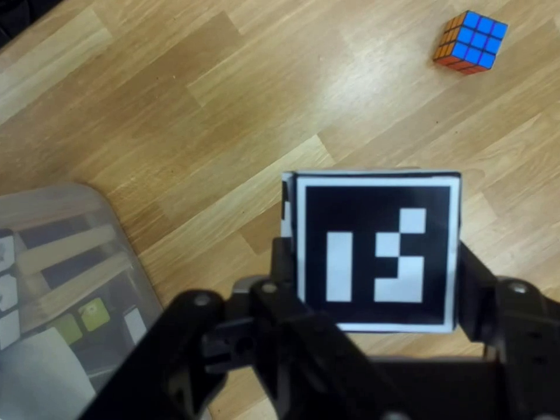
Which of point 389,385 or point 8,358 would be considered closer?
point 389,385

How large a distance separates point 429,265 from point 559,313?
1.53 inches

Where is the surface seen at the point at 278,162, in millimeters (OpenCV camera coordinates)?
(-1, -36, 324)

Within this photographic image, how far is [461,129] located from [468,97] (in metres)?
0.023

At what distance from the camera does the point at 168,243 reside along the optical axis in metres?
0.337

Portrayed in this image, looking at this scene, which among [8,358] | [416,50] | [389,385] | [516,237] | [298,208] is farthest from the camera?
[516,237]

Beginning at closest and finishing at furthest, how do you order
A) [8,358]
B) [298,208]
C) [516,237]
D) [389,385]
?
[389,385] < [298,208] < [8,358] < [516,237]

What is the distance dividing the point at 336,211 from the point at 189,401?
0.073 m

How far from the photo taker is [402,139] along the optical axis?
320mm

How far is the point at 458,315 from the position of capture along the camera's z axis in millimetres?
148

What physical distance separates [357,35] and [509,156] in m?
0.147

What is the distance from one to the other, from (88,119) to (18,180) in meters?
0.073

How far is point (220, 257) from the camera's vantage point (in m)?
0.340

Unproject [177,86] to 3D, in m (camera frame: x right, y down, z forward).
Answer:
(-0.074, -0.089, 0.312)

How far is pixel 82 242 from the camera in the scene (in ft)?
0.877

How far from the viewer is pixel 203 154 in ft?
1.059

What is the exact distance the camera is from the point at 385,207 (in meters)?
0.142

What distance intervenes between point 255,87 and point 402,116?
0.364 feet

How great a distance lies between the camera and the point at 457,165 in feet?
1.066

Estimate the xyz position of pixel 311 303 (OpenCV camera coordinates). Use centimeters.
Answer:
(1.1, 3.2, 14.8)

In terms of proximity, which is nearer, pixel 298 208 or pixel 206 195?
pixel 298 208

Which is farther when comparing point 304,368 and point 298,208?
point 298,208

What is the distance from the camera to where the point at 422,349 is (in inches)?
14.20
